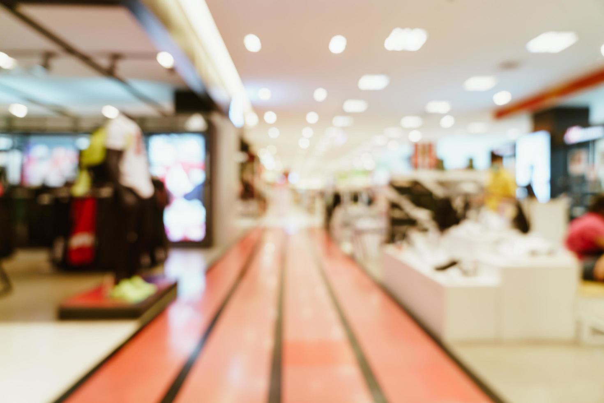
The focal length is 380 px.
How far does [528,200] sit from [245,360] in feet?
16.1

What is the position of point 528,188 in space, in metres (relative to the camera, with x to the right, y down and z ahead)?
(3.59, -0.20, 5.98)

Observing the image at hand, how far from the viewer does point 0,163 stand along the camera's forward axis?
7898 mm

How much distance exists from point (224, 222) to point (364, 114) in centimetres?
468

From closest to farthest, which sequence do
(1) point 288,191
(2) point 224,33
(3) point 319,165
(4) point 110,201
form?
(4) point 110,201, (2) point 224,33, (1) point 288,191, (3) point 319,165

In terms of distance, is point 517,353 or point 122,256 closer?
point 517,353

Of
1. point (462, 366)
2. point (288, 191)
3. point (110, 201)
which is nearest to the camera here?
point (462, 366)

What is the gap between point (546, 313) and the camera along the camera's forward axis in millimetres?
3092

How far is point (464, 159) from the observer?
1831 centimetres

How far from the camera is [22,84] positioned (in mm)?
7930

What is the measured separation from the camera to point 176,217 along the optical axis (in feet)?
25.7

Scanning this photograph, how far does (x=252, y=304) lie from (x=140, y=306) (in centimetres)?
110

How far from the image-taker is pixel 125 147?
3.51 metres

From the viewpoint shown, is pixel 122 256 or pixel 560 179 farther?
pixel 560 179

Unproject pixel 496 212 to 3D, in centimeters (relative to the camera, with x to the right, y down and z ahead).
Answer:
(265, 15, 515)

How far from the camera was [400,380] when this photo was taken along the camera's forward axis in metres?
2.38

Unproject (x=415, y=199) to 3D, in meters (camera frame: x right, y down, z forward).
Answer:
(1.78, -0.03, 5.93)

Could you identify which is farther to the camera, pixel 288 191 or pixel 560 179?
pixel 288 191

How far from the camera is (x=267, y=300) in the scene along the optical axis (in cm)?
415

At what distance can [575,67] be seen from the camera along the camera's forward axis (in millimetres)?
6414

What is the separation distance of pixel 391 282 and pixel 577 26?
3.74 m

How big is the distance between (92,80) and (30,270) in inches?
152

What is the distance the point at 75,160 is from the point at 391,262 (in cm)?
688
